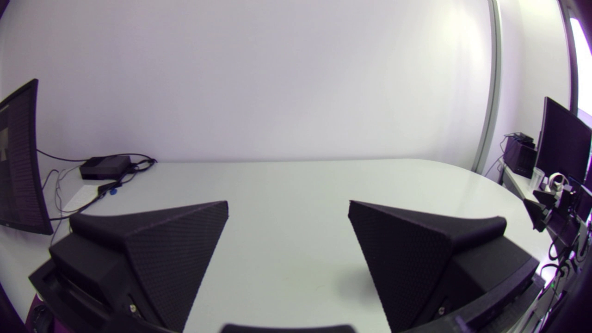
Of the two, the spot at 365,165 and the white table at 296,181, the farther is the spot at 365,165.
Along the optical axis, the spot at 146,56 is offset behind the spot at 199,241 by 0.530 m.
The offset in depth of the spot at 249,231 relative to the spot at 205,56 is -0.189 m.
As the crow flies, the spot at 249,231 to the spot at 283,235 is 0.082 m.
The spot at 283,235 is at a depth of 0.458 m.
